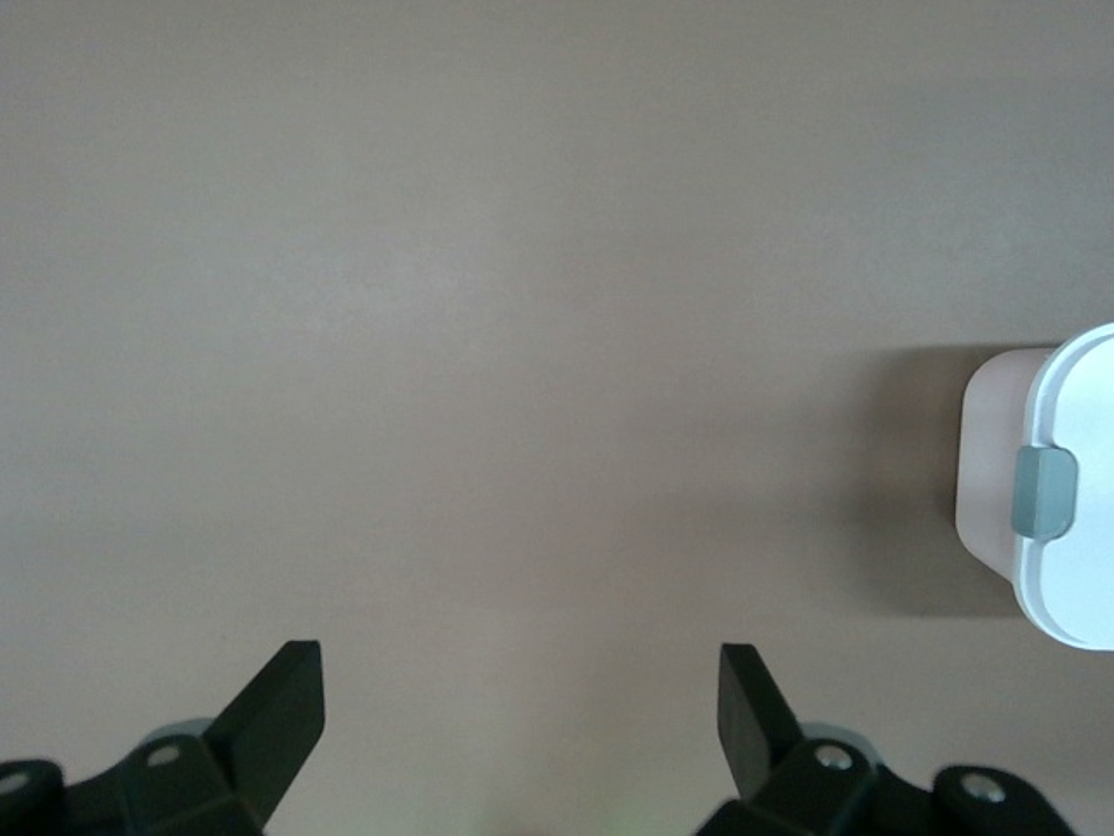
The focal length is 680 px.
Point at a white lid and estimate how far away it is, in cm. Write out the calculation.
Position in the image: (1066, 556)
Endpoints: (1063, 347), (1063, 640)
Span in pixels = 640 − 347 = 293 px
True span ≈ 21.2 cm
Distance from the camera = focal length × true span / span in pixels = 680 × 21.2 / 293 = 49.2 cm
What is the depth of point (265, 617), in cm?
66.4
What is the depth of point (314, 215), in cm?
61.3
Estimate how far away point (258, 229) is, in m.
0.616
